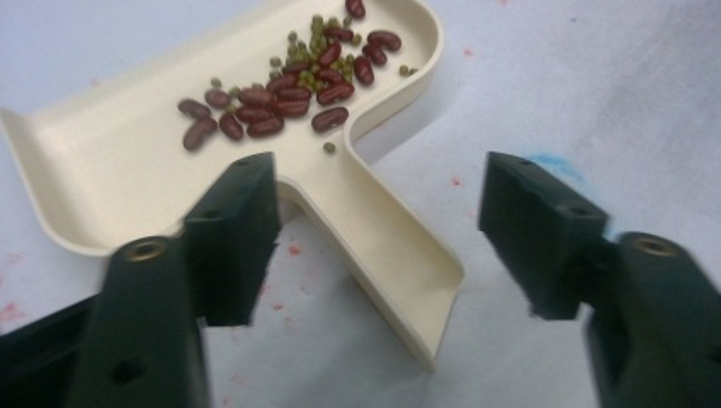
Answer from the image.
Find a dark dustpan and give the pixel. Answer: not in the image
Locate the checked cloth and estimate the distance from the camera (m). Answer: checked cloth not found
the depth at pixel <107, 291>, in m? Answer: 0.06
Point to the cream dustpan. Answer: <109, 160>
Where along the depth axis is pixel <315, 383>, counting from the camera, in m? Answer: 0.12
